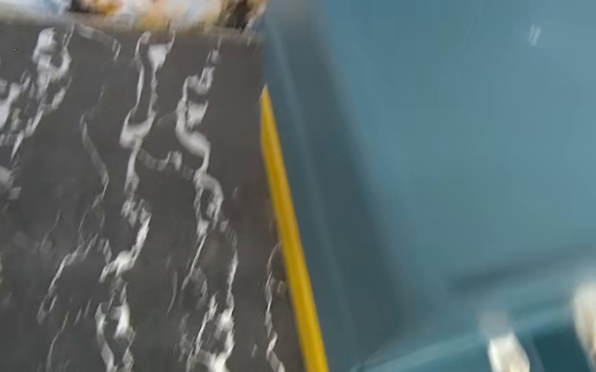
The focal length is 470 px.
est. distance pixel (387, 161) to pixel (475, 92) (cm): 5
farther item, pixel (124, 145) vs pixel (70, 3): pixel (70, 3)
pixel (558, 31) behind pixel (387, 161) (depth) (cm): 4
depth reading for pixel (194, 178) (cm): 40
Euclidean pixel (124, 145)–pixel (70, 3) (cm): 15
